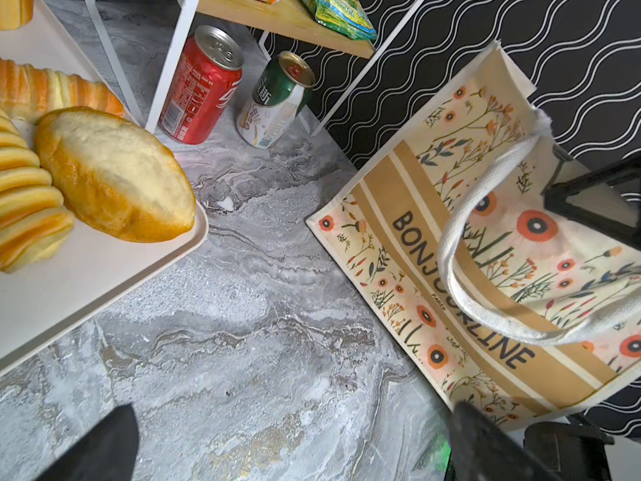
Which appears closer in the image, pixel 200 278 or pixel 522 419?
pixel 200 278

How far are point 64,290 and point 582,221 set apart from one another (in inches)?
15.86

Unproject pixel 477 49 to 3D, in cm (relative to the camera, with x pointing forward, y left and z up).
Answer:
(51.3, -22.7, 26.3)

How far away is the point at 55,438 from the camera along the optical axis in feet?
0.731

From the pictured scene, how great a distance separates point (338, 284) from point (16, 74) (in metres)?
0.390

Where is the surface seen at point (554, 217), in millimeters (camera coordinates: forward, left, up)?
(333, -214, 21)

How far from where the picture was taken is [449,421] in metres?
0.474

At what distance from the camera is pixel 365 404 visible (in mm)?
400

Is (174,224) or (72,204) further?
(174,224)

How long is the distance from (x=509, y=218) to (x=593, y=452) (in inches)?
8.82

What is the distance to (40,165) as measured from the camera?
263mm

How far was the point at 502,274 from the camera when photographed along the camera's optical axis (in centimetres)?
37.2

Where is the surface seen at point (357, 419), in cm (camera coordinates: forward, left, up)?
(38.5, -3.9, -18.2)

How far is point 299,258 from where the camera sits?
0.440 m

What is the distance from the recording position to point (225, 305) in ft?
1.130

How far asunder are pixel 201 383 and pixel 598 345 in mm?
404

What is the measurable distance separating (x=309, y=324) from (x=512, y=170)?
258 mm

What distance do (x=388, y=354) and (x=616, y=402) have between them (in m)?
0.454

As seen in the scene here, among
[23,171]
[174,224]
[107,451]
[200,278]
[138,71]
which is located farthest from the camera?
[138,71]

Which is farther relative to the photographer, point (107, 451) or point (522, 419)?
point (522, 419)

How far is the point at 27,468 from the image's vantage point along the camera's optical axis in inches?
8.20

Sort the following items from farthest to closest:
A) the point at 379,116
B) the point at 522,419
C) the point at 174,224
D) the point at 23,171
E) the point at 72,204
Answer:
the point at 379,116, the point at 522,419, the point at 174,224, the point at 72,204, the point at 23,171

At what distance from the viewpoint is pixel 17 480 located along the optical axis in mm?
204
